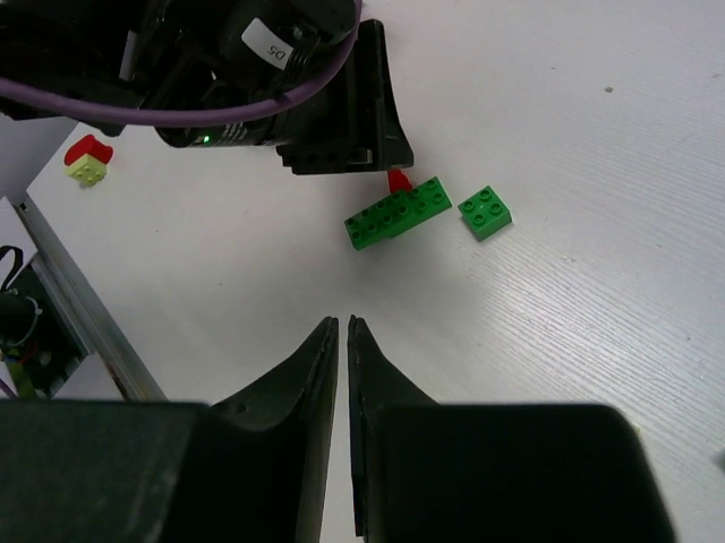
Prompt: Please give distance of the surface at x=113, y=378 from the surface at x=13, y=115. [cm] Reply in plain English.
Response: It comes to 36.9 cm.

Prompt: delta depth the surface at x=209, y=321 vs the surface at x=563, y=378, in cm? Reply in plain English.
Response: The surface at x=209, y=321 is 15.5 cm farther back.

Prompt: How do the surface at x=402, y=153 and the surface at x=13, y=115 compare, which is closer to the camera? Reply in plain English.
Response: Pretty sure it's the surface at x=13, y=115.

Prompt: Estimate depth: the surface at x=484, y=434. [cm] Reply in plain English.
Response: The depth is 3.3 cm.

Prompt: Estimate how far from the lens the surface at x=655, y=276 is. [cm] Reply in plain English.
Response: Close to 31.6 cm.

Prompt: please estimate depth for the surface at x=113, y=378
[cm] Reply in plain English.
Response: Around 50.3 cm.

